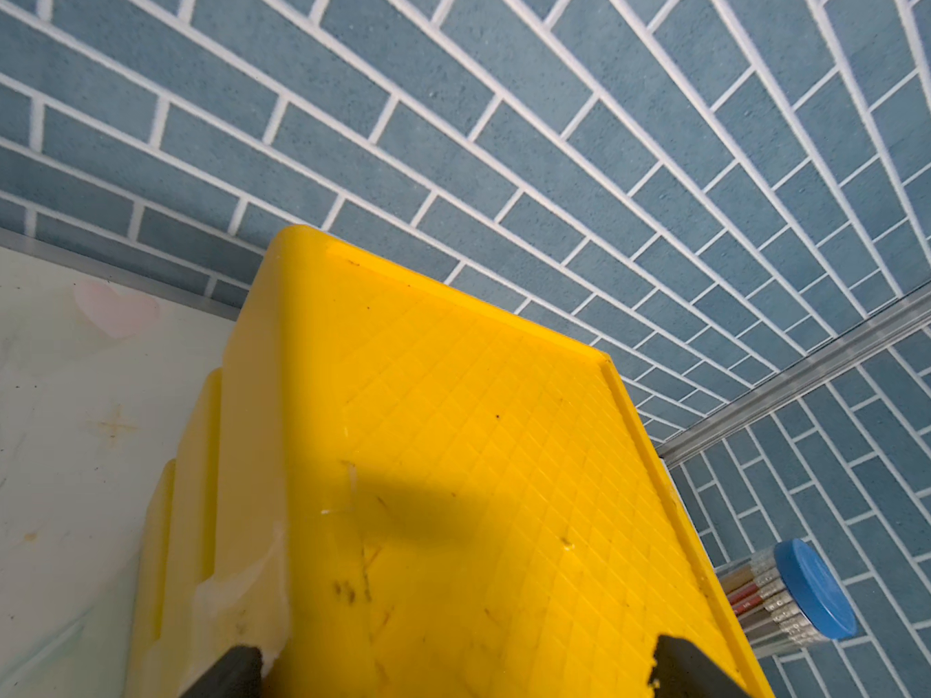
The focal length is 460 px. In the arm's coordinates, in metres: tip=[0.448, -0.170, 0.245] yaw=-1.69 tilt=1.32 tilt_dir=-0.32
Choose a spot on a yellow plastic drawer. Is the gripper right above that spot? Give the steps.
Yellow plastic drawer: at (419, 521)
Where the gripper would land: (424, 663)
Error right in the image: about -0.004 m
Error up in the image: about 0.031 m
Image right, in the arm's axes = (cos(yaw), sin(yaw)) = (cos(-1.69), sin(-1.69)) = (-0.119, -0.993)
Image up, in the arm's axes = (-sin(yaw), cos(yaw)) = (0.993, -0.119)
Move = error right * image right + error up * image up = -0.004 * (-0.119, -0.993) + 0.031 * (0.993, -0.119) = (0.031, 0.000) m
New position = tip + move = (0.448, -0.170) + (0.031, 0.000) = (0.479, -0.170) m
Length of the move = sqrt(0.031^2 + 0.000^2) = 0.031 m
Lined up (within 0.02 m)? 0.031 >= 0.02, so no
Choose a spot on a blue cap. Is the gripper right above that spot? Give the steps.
Blue cap: at (813, 587)
Where the gripper would land: (424, 663)
Error right in the image: about 0.343 m
Error up in the image: about 0.107 m
Image right, in the arm's axes = (cos(yaw), sin(yaw)) = (cos(-1.69), sin(-1.69)) = (-0.119, -0.993)
Image up, in the arm's axes = (-sin(yaw), cos(yaw)) = (0.993, -0.119)
Move = error right * image right + error up * image up = 0.343 * (-0.119, -0.993) + 0.107 * (0.993, -0.119) = (0.065, -0.353) m
New position = tip + move = (0.448, -0.170) + (0.065, -0.353) = (0.513, -0.523) m
Length of the move = sqrt(0.065^2 + (-0.353)^2) = 0.359 m
Lined up (within 0.02 m)? 0.359 >= 0.02, so no
